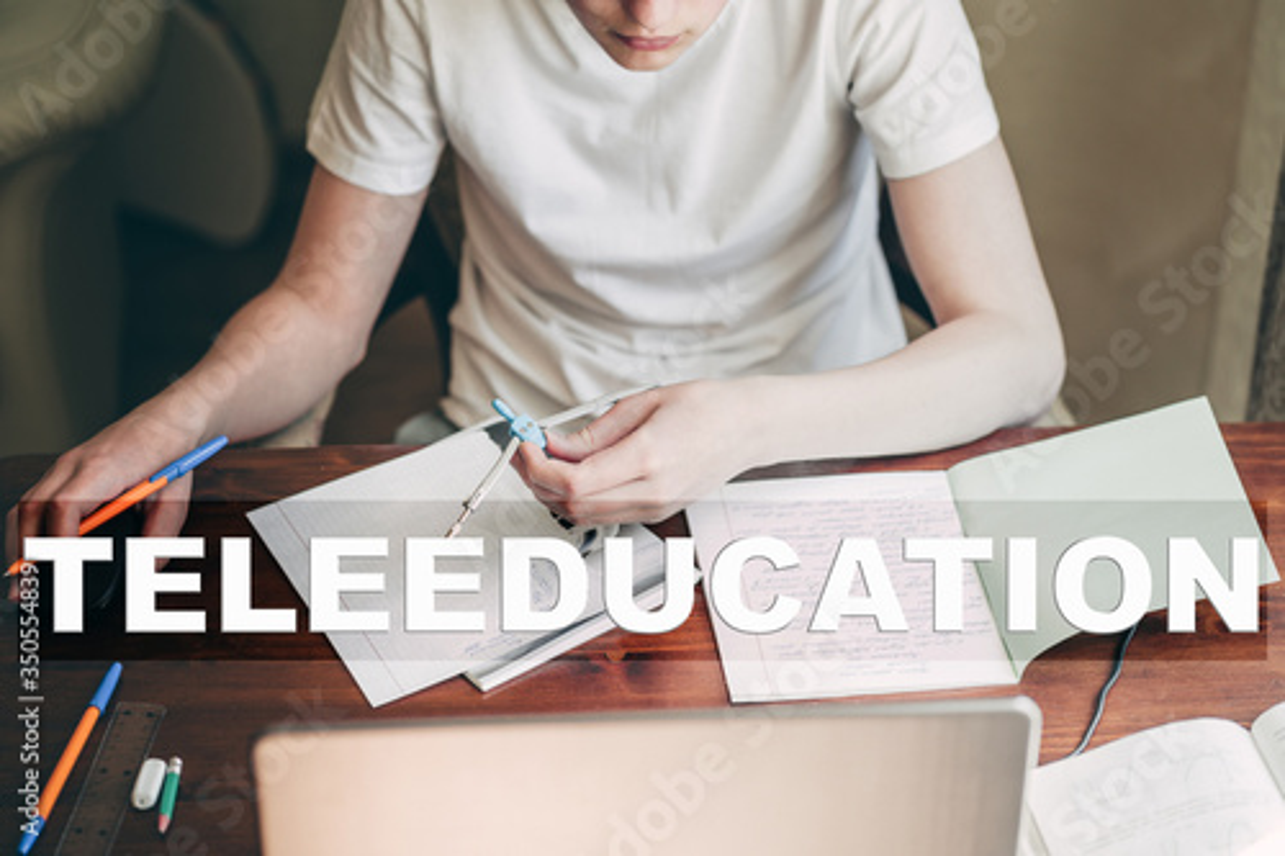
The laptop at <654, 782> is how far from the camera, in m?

About 0.922 m

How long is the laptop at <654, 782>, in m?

About 0.350 m

